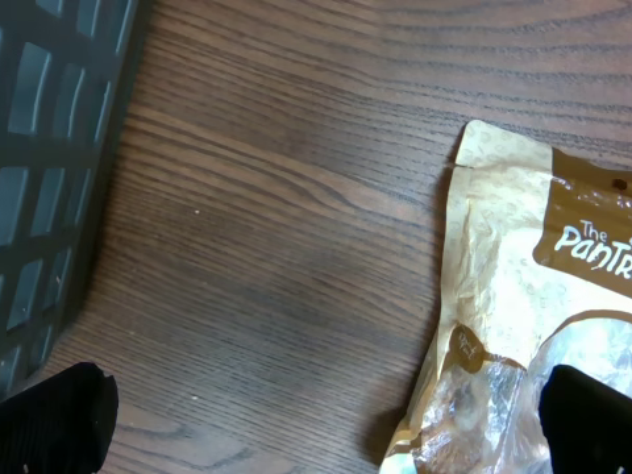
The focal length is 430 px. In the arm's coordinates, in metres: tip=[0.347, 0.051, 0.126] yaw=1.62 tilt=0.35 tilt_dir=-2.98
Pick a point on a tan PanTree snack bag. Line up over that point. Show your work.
Tan PanTree snack bag: pixel (589, 270)
Going straight down, the gripper lands at: (322, 275)
Offset right in the picture: about 0.124 m
Offset up in the picture: about 0.010 m
Picture right, in the arm's axes = (cos(yaw), sin(yaw)) = (cos(1.62), sin(1.62)) = (-0.049, 0.999)
Picture up, in the arm's axes = (-sin(yaw), cos(yaw)) = (-0.999, -0.049)
Move = offset right * picture right + offset up * picture up = 0.124 * (-0.049, 0.999) + 0.010 * (-0.999, -0.049) = (-0.016, 0.123) m
New position = tip + move = (0.347, 0.051) + (-0.016, 0.123) = (0.331, 0.174) m
Distance to move = sqrt((-0.016)^2 + 0.123^2) = 0.124 m
Already lined up (within 0.02 m)? 0.124 >= 0.02, so no
